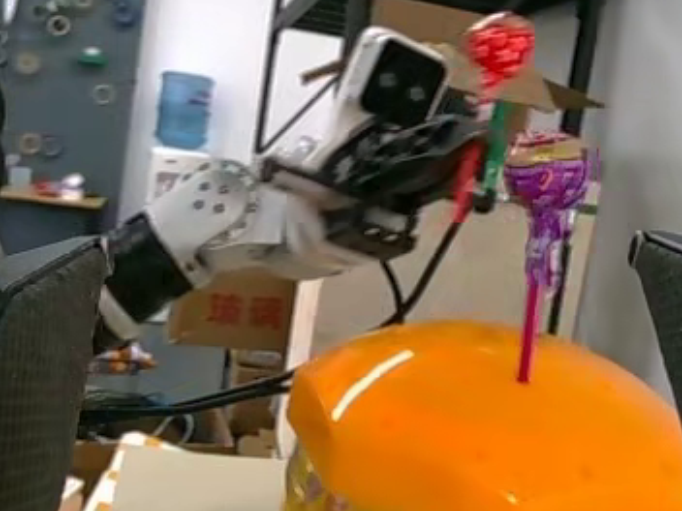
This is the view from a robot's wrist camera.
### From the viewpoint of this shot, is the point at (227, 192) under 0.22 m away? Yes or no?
no

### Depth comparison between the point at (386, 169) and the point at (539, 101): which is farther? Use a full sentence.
In terms of distance to the camera, between the point at (386, 169) and the point at (539, 101) the larger belongs to the point at (386, 169).

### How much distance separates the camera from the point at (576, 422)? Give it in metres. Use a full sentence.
The distance from the camera to the point at (576, 422) is 0.222 m.

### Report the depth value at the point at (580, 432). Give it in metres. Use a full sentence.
Seen from the camera, the point at (580, 432) lies at a depth of 0.219 m.

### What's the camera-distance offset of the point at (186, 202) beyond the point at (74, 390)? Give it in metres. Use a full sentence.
Taking the point at (74, 390) as the reference, the point at (186, 202) is farther away by 0.324 m.

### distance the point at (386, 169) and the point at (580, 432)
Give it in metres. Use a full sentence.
The real-world distance between the point at (386, 169) and the point at (580, 432) is approximately 0.170 m.

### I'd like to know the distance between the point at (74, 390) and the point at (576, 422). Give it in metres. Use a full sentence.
The real-world distance between the point at (74, 390) and the point at (576, 422) is approximately 0.169 m.

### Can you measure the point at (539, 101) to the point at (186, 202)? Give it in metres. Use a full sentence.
The Euclidean distance from the point at (539, 101) to the point at (186, 202) measures 0.224 m.

